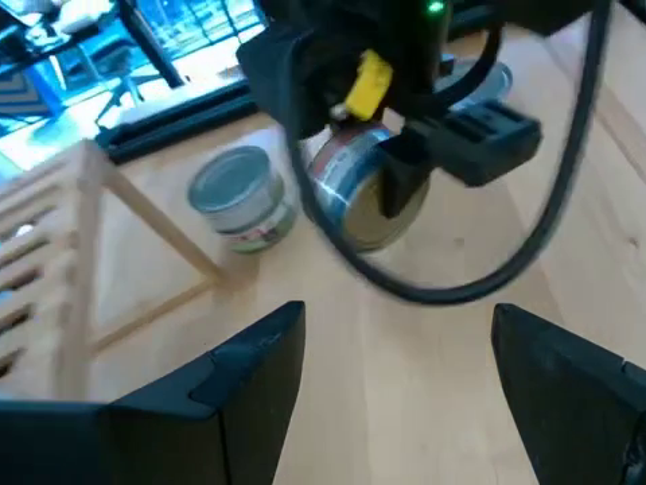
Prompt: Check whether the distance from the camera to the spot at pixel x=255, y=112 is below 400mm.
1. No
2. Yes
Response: 1.

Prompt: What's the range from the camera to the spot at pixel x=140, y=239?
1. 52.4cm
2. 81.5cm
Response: 1.

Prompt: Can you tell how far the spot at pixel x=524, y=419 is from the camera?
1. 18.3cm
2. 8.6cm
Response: 2.

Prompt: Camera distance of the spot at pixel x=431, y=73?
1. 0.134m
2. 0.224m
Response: 2.

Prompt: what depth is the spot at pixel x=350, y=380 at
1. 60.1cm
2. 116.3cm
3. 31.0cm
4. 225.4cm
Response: 3.

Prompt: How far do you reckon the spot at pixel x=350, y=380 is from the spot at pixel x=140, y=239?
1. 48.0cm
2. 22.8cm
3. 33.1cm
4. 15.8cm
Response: 3.

